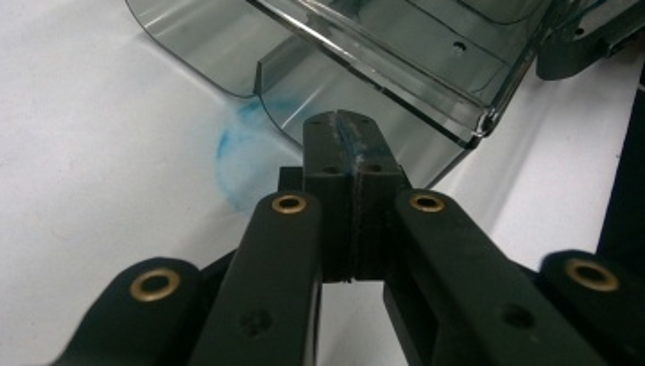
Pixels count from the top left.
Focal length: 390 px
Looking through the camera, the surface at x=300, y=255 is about 2.6 inches away.
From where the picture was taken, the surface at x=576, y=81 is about 7.2 inches away.
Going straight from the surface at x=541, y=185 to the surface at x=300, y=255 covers 4.8 inches.
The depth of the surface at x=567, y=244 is 5.5 inches.
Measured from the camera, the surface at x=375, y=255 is 3.4 inches away.
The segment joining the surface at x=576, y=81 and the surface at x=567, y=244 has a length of 3.5 inches.
